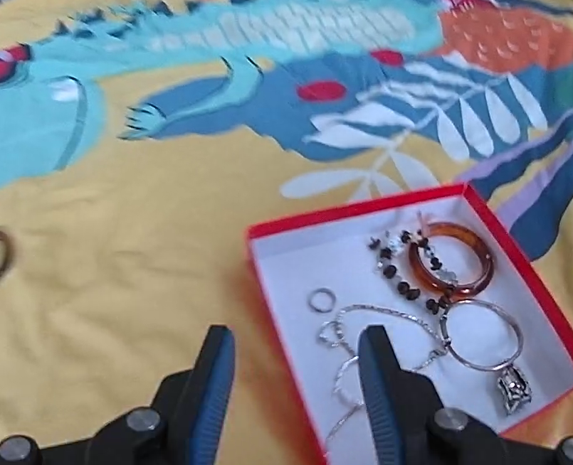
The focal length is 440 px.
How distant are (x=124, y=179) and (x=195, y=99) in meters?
0.15

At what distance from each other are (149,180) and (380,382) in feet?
1.20

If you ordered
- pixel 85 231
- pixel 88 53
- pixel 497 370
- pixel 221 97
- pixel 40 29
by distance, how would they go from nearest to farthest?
pixel 497 370 < pixel 85 231 < pixel 221 97 < pixel 88 53 < pixel 40 29

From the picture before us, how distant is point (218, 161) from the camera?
431 millimetres

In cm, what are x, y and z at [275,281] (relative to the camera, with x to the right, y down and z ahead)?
(-0.9, 3.8, 34.0)

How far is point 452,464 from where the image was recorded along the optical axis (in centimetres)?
6.8

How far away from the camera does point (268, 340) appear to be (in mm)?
303

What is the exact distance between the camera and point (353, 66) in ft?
1.85

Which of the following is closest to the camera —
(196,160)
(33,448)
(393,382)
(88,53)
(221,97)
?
(33,448)

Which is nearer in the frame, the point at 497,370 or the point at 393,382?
the point at 393,382

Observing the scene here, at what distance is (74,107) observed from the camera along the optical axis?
51.7 cm

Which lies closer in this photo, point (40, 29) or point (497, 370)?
point (497, 370)

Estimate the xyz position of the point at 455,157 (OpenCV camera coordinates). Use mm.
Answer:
(176, -78, 430)

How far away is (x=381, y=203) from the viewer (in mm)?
354

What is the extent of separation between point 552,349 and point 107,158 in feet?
1.50

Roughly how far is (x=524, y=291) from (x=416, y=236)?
0.336ft

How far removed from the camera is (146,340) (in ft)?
0.99

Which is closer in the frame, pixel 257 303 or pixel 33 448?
pixel 33 448

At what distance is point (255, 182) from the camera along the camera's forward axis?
16.14 inches

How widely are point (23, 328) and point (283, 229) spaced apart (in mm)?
230

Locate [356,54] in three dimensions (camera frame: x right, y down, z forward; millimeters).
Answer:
(99, -256, 588)

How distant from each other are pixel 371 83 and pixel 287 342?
0.36 metres

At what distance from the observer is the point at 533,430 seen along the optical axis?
249 millimetres
